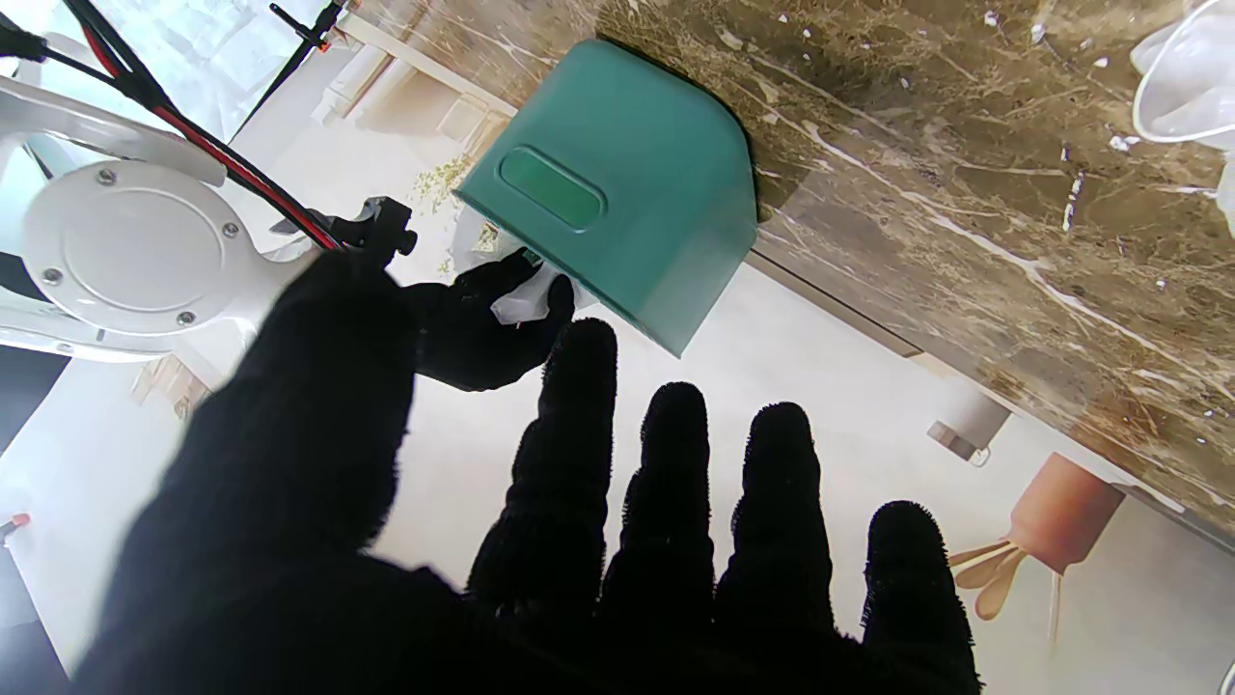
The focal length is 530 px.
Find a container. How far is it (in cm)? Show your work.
Position in the image: (618, 187)
Endpoints: (567, 272), (701, 88)
Apparent size = sqrt((701 - 567)^2 + (272 - 88)^2) = 228 px
Actual size: about 14.2 cm
Distance from the camera = focal length * actual size / apparent size = 530 * 14.2 / 228 = 33.0 cm
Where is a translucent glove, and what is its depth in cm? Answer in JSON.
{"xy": [1193, 72], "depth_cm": 13.5}
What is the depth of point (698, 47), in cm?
29.4
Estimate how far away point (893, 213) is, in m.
0.31
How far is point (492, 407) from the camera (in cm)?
75.3
